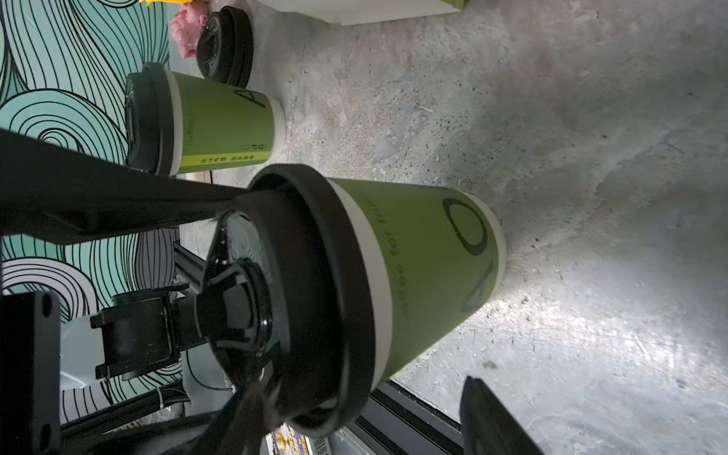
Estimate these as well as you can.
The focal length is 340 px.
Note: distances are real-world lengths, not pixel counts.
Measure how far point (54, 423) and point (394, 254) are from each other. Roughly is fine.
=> Roughly 13 cm in a straight line.
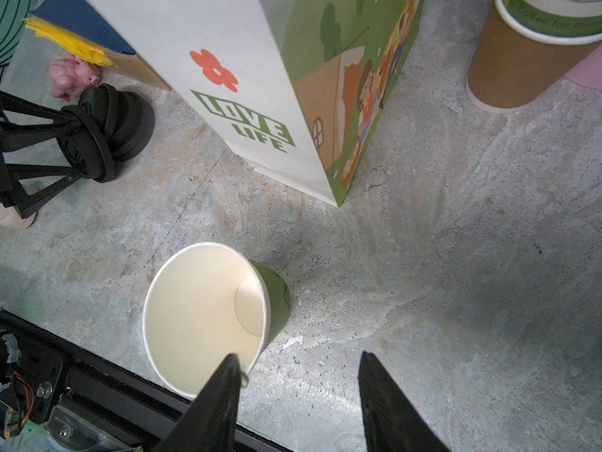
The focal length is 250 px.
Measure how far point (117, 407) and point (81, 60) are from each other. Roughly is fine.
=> Roughly 43 cm in a straight line.
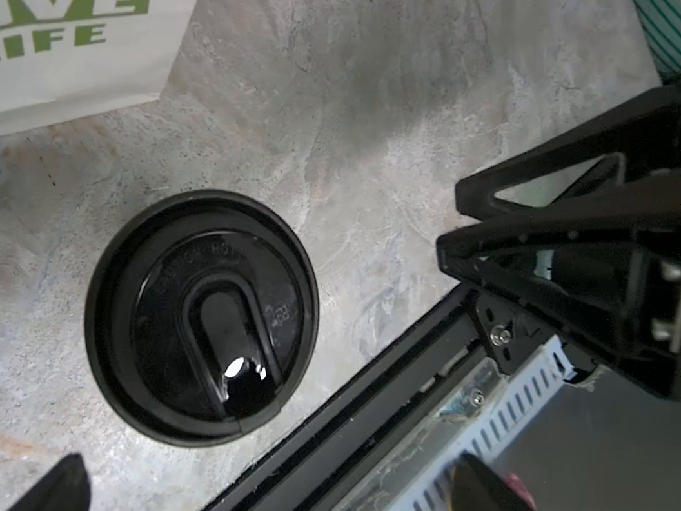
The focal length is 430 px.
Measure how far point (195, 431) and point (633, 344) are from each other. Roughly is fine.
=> Roughly 14 cm in a straight line.
